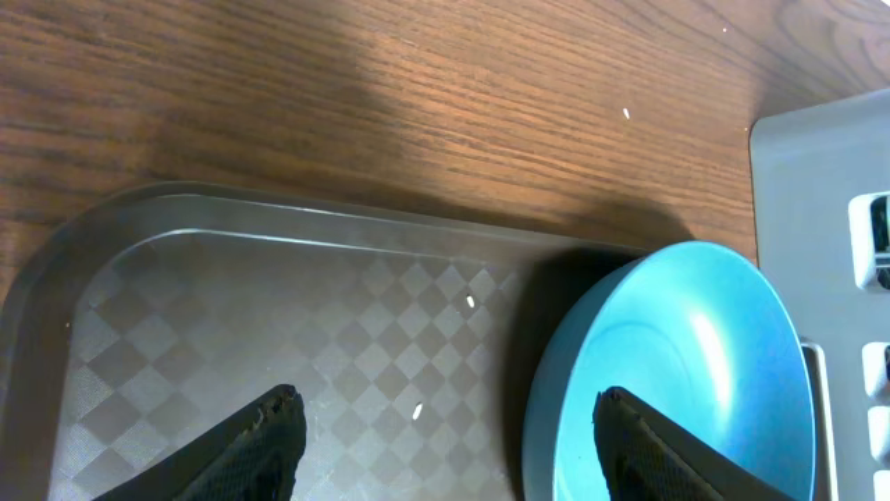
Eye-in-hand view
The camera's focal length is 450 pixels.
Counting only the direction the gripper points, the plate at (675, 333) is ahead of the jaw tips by 6 in.
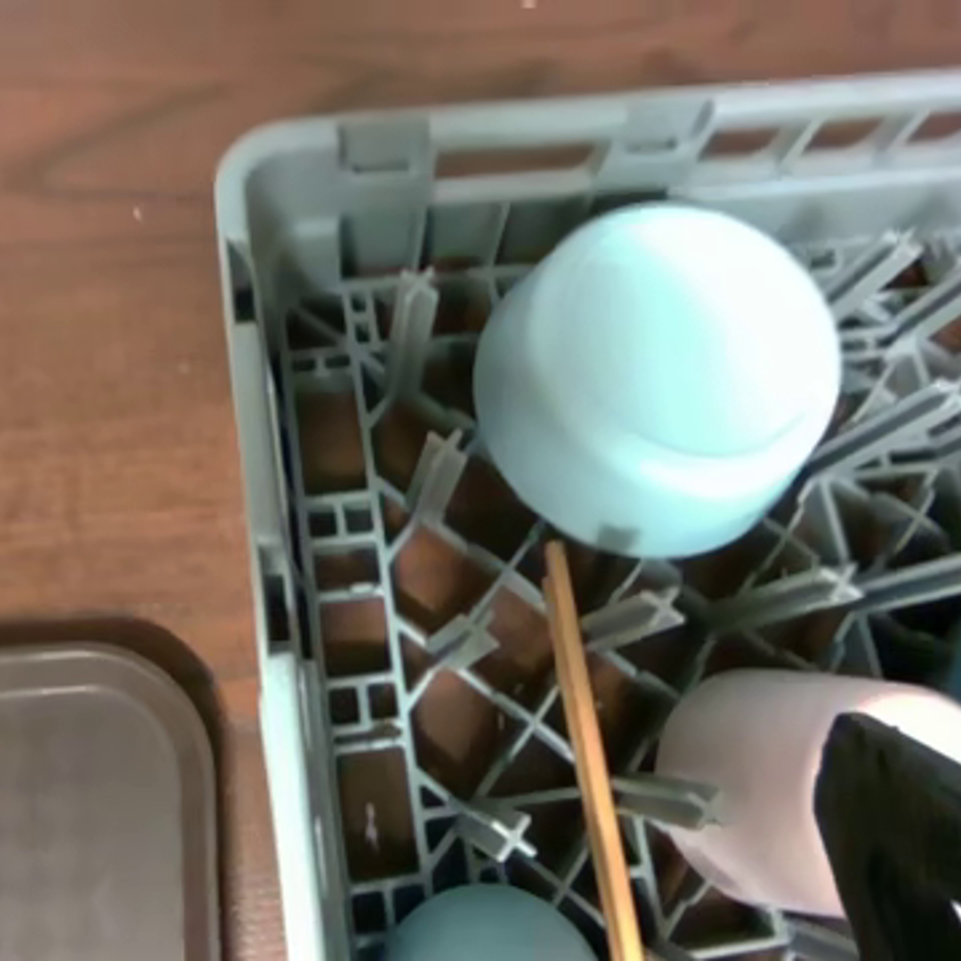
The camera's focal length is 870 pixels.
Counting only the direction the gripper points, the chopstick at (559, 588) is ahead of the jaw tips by 7 in.
